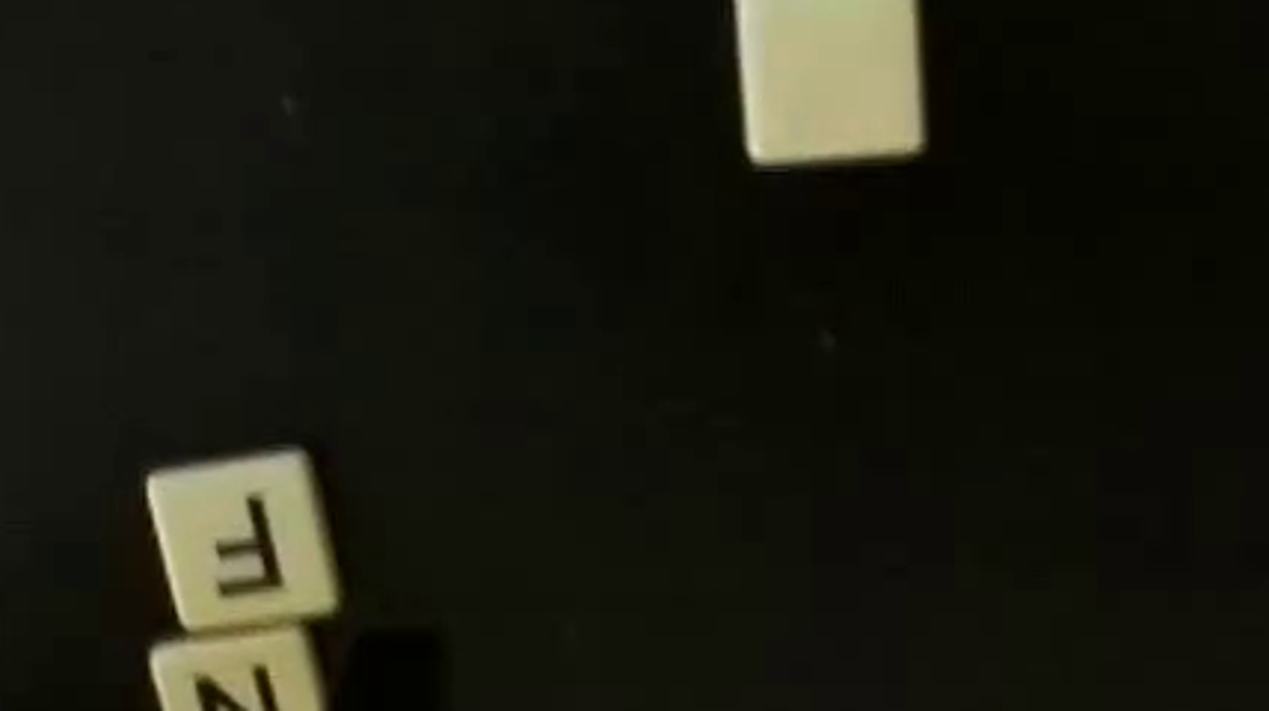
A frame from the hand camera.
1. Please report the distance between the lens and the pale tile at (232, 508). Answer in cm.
25.1 centimeters
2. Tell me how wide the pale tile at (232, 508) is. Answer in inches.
0.8 inches
